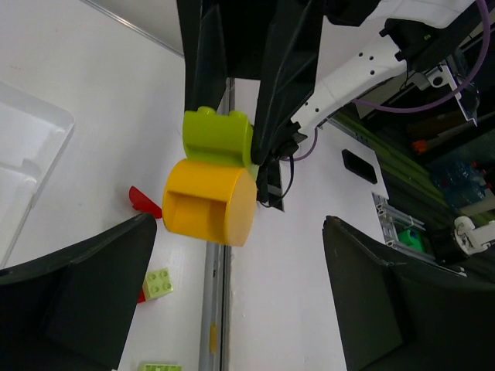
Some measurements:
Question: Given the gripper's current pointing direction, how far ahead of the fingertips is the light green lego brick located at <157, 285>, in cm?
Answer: 6

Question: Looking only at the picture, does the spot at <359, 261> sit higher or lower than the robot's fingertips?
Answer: lower

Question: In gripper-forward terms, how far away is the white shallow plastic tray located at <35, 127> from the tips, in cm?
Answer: 25

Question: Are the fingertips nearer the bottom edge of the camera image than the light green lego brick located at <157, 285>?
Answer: no

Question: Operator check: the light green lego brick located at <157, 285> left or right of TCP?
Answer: left

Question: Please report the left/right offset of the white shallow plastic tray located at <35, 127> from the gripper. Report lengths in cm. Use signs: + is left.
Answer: 29

